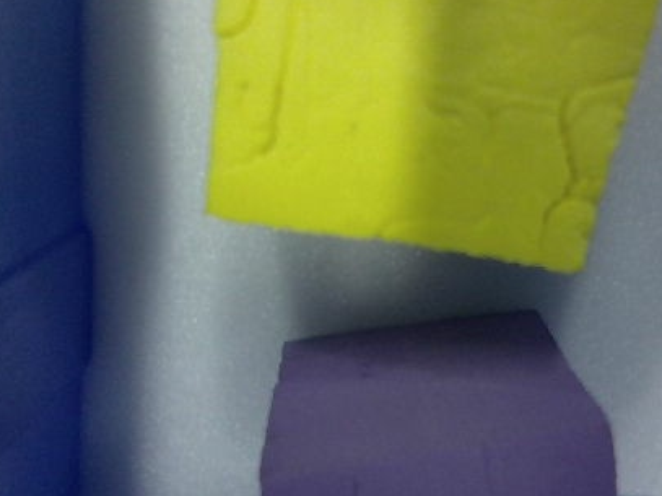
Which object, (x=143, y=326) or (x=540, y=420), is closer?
(x=540, y=420)

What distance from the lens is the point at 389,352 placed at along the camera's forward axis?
15.9 cm

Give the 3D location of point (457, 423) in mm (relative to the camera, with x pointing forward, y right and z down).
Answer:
(125, 21, 30)

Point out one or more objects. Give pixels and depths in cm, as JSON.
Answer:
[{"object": "white liner", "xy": [153, 363], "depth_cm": 18.0}, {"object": "purple block", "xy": [436, 483], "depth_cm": 11.8}]

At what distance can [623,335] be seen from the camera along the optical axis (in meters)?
0.175

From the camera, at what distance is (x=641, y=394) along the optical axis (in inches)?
7.00

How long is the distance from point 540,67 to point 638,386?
0.348ft

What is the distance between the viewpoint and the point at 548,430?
0.391 ft

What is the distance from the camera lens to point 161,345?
0.179 m

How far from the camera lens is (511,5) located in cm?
10.0

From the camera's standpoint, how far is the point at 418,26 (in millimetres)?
101

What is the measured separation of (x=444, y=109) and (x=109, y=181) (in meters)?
0.092

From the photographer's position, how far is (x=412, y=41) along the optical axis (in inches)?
4.00

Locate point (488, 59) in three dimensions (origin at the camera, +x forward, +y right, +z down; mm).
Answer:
(102, 21, -26)

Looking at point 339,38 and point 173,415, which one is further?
point 173,415

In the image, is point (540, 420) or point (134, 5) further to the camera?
point (134, 5)

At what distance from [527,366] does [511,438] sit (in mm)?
27

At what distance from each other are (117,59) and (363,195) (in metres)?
0.082
